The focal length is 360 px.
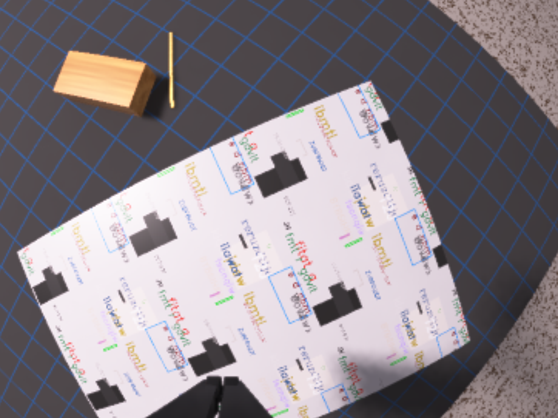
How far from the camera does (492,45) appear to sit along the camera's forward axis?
2.901ft

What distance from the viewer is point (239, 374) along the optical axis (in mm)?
235

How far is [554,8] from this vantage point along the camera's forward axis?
35.61 inches

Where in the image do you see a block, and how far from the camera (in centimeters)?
(105, 82), 21.1 centimeters

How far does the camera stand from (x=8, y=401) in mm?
225

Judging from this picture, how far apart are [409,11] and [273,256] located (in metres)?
0.218

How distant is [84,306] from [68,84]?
161mm

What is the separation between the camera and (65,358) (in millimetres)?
229

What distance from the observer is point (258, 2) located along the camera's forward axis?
24.2 centimetres

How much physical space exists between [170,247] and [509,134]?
0.901 feet

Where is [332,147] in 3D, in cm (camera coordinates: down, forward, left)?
(-4.2, 24.1, -3.6)

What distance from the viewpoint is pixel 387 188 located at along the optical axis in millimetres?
242

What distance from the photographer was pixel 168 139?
0.777 ft

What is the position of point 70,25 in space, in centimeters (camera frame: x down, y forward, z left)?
(-15.5, 23.5, 16.6)
